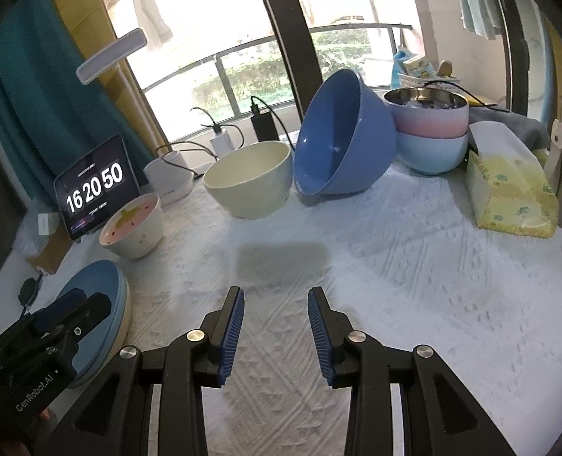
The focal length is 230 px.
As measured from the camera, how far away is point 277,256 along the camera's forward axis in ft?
0.78

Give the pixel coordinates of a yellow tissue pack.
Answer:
(510, 197)

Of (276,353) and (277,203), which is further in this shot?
(277,203)

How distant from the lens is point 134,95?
0.35 metres

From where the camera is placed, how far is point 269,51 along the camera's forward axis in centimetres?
143.8

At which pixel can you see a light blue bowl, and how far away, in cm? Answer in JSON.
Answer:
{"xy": [428, 152], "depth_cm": 22.1}

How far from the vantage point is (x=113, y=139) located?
0.40 m

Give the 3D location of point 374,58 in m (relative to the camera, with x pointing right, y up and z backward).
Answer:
(0.852, 1.527, -1.531)

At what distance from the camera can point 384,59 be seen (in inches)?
59.65

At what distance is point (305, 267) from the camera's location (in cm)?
21.8

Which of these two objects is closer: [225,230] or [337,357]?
[337,357]

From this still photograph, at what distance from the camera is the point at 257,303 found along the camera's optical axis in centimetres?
20.2

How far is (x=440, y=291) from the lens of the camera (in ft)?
0.50

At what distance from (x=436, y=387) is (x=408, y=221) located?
202mm

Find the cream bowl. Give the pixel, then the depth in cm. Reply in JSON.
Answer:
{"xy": [249, 182], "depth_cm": 23.9}

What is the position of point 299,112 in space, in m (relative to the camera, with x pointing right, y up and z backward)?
(0.048, 0.292, -0.532)

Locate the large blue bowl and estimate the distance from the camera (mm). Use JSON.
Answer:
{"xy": [338, 137], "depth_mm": 312}

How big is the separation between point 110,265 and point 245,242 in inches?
7.61

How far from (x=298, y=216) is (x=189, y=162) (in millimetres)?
329

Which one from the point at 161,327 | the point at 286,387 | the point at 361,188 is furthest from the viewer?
the point at 361,188

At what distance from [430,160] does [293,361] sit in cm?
26.1
